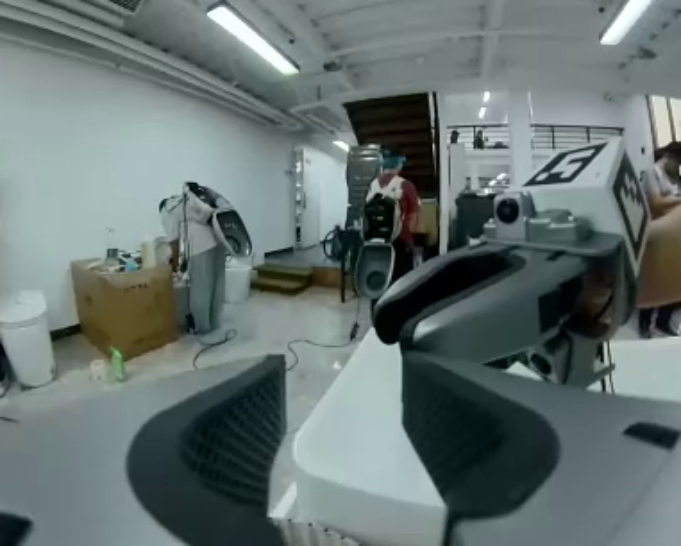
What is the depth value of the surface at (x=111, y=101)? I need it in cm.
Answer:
181.8 cm
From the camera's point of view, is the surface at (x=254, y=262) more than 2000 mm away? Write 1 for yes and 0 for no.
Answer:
1
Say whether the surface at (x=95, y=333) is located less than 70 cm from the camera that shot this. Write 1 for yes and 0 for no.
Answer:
0
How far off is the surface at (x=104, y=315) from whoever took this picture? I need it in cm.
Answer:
163.8 cm
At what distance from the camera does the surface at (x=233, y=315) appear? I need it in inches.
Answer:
111.9 in
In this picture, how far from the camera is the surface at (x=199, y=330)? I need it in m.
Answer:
2.336 m
